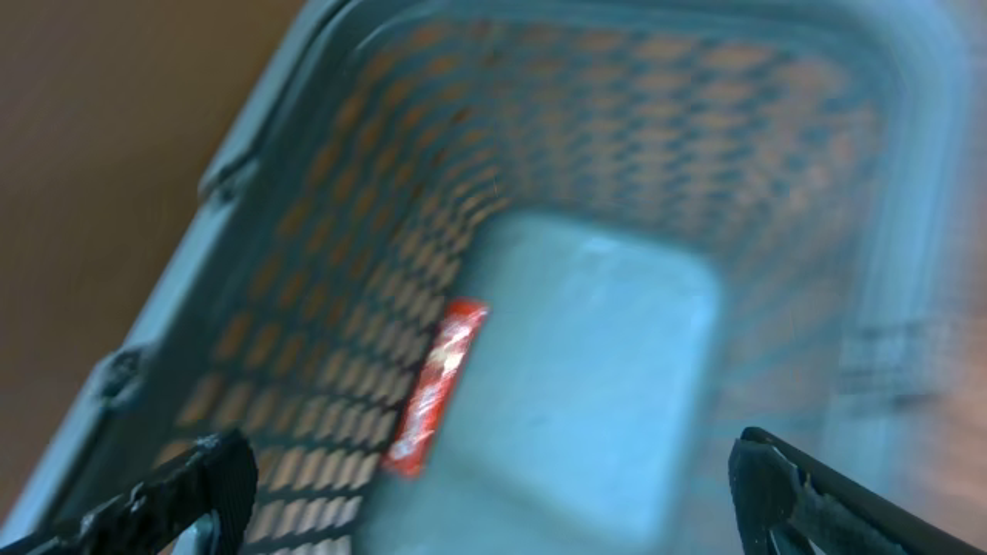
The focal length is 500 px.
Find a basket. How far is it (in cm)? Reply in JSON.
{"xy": [704, 141], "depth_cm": 28.8}
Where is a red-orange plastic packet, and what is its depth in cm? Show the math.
Location: (464, 316)
Edges: (398, 474), (470, 300)
Apparent span = sqrt((470 - 398)^2 + (474 - 300)^2) = 188 px
Actual span: about 16.0 cm
Depth = focal length * actual span / apparent span = 500 * 16.0 / 188 = 42.6 cm
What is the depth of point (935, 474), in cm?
35.5
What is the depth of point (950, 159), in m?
0.158
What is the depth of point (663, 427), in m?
0.381
